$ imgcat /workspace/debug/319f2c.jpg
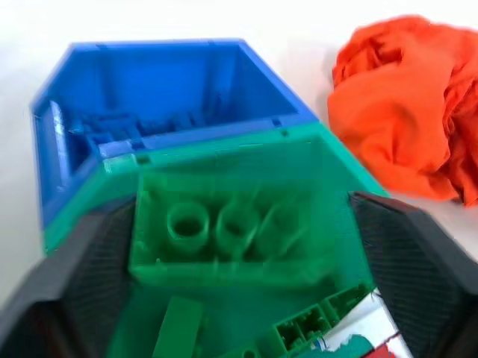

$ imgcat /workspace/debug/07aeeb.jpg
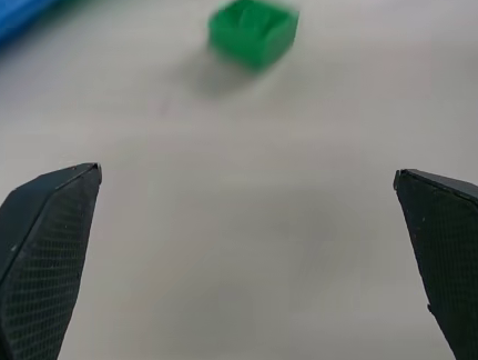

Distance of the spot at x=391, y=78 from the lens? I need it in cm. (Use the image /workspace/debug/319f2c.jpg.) 26.4
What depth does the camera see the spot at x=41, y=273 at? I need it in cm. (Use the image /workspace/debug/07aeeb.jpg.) 6.7
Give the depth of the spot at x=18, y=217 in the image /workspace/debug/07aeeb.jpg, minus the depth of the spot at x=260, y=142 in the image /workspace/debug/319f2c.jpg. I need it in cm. -8.3
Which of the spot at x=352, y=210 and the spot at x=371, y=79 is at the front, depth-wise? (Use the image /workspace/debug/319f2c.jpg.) spot at x=352, y=210
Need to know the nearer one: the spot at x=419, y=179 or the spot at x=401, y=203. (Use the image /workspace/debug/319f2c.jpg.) spot at x=401, y=203
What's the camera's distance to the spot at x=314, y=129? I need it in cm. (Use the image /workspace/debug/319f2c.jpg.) 17.4
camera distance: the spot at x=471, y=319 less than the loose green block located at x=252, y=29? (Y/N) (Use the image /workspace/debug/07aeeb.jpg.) Y
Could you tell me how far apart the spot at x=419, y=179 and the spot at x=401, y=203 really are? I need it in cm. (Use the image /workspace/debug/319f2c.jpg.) 21.2
